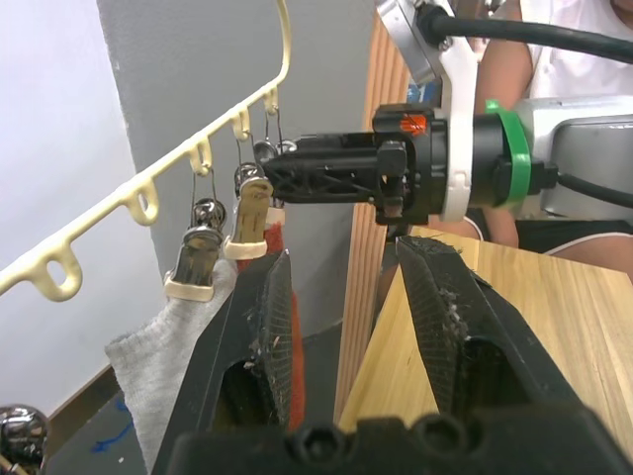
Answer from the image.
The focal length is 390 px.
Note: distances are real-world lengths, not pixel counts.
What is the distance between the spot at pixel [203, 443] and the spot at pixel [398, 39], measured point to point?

Approximately 16.0 centimetres

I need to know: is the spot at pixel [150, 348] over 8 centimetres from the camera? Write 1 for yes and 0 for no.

1

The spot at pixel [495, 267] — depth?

Approximately 49.6 centimetres

